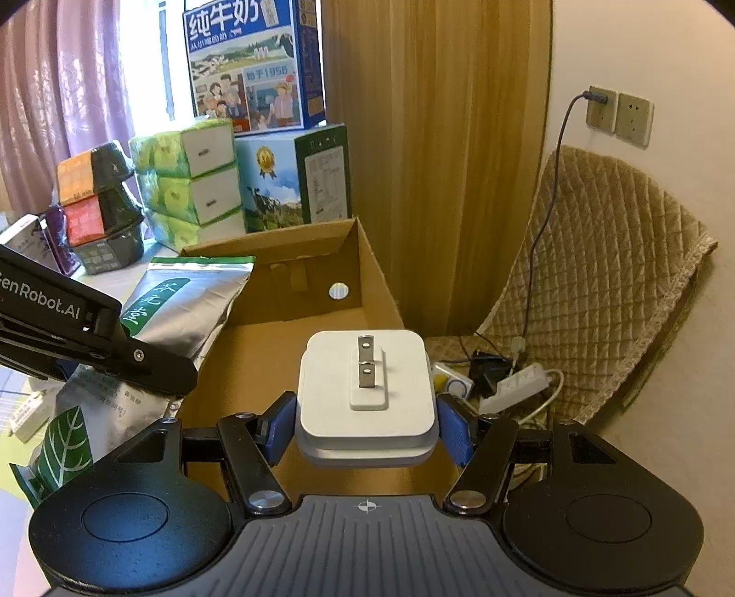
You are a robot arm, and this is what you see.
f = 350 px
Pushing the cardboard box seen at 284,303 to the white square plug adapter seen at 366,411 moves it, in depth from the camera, closer
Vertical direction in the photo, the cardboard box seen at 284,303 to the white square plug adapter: down.
